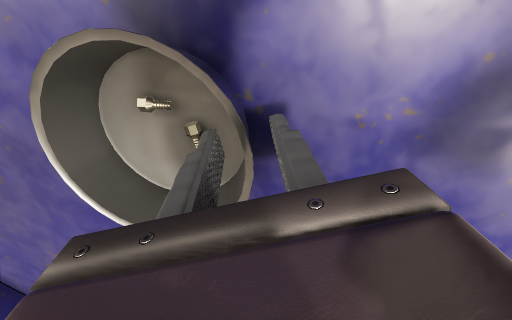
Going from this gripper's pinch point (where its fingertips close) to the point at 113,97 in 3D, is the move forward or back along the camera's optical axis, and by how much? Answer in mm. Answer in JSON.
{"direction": "forward", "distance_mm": 55}

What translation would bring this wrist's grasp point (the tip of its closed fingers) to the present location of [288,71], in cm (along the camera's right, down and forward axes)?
(3.4, -5.5, 1.6)

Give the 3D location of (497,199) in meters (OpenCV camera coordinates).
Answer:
(0.223, 0.036, 0.225)

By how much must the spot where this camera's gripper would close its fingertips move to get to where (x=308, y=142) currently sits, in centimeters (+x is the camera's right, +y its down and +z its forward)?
(5.7, 0.1, 4.5)

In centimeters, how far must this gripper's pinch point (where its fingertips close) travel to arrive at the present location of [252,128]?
4.9

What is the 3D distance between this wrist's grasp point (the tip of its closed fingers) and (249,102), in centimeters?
4.9

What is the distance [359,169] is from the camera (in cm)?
23.4

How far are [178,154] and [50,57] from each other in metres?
0.127

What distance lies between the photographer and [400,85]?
0.191 metres

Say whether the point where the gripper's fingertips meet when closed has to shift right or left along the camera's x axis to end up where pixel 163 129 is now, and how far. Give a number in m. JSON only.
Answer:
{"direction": "left", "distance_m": 0.087}

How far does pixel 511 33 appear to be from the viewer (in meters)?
0.163

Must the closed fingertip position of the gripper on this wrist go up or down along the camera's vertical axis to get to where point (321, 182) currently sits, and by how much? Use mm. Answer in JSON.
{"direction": "down", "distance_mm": 26}

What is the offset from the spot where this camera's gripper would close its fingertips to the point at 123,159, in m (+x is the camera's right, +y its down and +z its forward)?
(-0.143, 0.017, 0.092)

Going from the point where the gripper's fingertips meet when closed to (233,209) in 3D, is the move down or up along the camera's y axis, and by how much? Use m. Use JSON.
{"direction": "down", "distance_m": 0.033}

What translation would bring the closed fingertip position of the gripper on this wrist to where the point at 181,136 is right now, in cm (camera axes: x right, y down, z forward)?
(-6.9, -0.6, 6.4)

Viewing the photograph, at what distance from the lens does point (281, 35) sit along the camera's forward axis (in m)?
0.188

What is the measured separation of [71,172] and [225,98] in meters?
0.178

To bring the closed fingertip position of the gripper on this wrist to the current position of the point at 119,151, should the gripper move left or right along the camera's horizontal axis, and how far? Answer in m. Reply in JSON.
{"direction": "left", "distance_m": 0.145}

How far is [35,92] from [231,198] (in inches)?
6.94

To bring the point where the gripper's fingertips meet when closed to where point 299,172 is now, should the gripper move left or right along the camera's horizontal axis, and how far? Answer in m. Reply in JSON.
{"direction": "right", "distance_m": 0.026}
